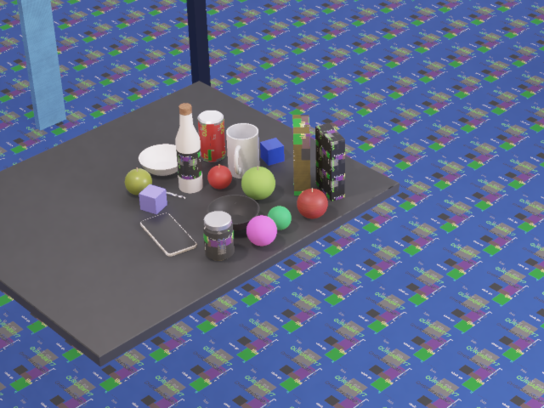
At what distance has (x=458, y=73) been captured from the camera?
17.591ft

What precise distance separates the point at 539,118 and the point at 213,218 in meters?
2.49

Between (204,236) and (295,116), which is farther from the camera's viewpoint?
(295,116)

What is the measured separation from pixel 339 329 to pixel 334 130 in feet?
3.59

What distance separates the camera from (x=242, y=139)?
10.271 ft

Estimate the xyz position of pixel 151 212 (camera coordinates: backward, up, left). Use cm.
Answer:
(-307.6, -2.2, 29.2)

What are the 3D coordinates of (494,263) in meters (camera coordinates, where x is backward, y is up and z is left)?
(-4.249, -0.198, -0.746)

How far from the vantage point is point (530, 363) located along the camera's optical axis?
12.555 ft

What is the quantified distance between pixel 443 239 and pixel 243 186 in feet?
4.77

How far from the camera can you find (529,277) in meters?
4.18

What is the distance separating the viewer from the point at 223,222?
112.72 inches

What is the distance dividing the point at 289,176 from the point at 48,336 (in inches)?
47.01

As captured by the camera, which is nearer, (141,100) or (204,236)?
(204,236)

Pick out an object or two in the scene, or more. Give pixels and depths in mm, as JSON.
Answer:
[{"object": "box", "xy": [330, 161], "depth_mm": 3042}, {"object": "bottle", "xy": [188, 153], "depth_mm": 3081}]

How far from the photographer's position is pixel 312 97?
522.3cm

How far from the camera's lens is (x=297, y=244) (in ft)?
9.74

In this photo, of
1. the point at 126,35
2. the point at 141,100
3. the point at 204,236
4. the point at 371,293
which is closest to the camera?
the point at 204,236

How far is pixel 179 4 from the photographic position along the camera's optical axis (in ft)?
19.68
